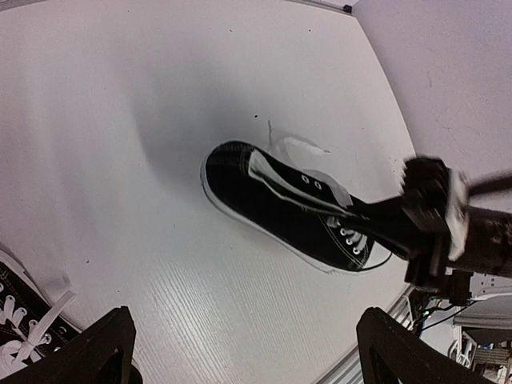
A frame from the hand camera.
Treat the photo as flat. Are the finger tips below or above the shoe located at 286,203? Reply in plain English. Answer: In the photo, the finger tips are below the shoe located at 286,203.
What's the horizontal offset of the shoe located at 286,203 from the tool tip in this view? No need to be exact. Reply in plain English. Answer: I need to move sideways to line up with the shoe located at 286,203, and the move is 3 cm right.
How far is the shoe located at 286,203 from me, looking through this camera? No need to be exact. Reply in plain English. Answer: By my estimate, the shoe located at 286,203 is 23 cm from the camera.
